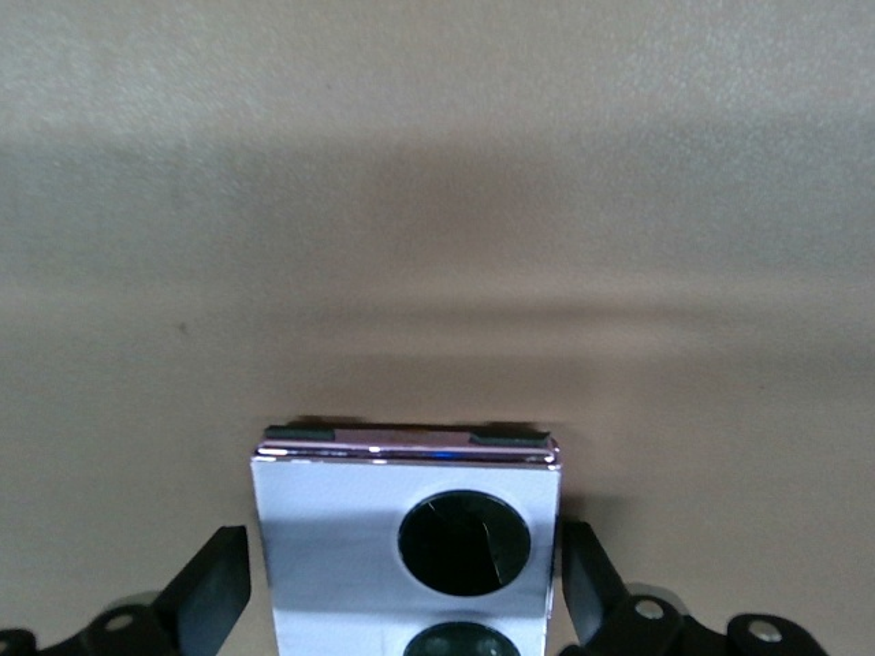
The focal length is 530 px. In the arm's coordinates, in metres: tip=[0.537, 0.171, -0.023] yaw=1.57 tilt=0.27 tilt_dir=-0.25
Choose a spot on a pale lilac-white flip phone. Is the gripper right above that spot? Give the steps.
Pale lilac-white flip phone: pixel (328, 533)
Going straight down, the gripper lands at: (408, 534)
Error right in the image ≈ -0.015 m
Error up in the image ≈ 0.025 m
Image right, in the arm's axes = (cos(yaw), sin(yaw)) = (cos(1.57), sin(1.57)) = (0.001, 1.000)
Image up, in the arm's axes = (-sin(yaw), cos(yaw)) = (-1.000, 0.001)
Move = error right × image right + error up × image up = -0.015 × (0.001, 1.000) + 0.025 × (-1.000, 0.001) = (-0.025, -0.015) m
Target = tip + move = (0.537, 0.171) + (-0.025, -0.015) = (0.512, 0.156) m
Length of the move = √((-0.025)² + (-0.015)²) = 0.029 m
Lined up (within 0.02 m)? 0.029 ≥ 0.02, so no
